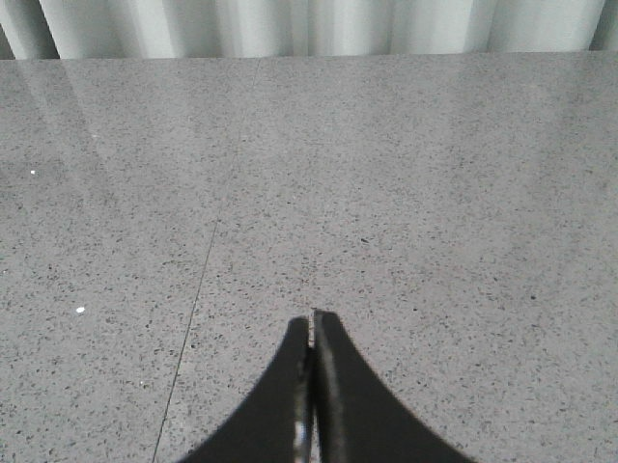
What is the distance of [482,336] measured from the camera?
31.2 cm

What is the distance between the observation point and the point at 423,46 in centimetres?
64.9

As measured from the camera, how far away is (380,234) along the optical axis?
1.260 ft

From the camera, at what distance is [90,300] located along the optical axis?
1.121ft

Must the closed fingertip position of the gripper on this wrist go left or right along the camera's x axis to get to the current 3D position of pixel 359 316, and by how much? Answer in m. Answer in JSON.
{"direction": "right", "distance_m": 0.034}

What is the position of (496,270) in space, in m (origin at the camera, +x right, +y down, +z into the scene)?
(0.141, 0.037, 0.353)

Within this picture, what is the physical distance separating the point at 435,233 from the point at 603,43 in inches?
18.81

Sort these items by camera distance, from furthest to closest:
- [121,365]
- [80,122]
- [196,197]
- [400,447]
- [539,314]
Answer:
[80,122] > [196,197] > [539,314] > [121,365] > [400,447]

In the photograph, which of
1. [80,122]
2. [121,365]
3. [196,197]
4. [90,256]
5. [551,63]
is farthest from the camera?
[551,63]

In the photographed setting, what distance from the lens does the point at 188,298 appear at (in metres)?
0.341

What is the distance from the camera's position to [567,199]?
411mm

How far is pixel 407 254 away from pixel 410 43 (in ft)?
1.298

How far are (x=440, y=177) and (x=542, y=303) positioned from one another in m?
0.149

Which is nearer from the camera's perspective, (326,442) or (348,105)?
(326,442)

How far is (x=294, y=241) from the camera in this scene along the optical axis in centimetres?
38.1

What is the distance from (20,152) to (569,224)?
51.6 centimetres

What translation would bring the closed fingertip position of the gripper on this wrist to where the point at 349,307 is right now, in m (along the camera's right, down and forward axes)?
(0.027, 0.029, 0.215)

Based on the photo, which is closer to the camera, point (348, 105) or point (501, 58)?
point (348, 105)

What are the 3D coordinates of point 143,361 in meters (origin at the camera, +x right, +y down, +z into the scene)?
(-0.103, 0.090, 0.304)

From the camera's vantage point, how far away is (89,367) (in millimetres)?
303

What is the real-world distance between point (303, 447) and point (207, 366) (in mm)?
250

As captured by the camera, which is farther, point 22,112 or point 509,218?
point 22,112

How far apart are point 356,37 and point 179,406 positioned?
0.515 m

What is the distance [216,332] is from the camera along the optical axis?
1.046 ft

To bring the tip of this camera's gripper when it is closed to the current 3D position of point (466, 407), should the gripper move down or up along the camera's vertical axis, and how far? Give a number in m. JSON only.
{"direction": "down", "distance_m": 0.076}

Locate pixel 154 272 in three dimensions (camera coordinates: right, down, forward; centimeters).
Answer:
(-11.4, 3.9, 36.0)

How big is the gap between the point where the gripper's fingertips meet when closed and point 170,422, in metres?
0.196
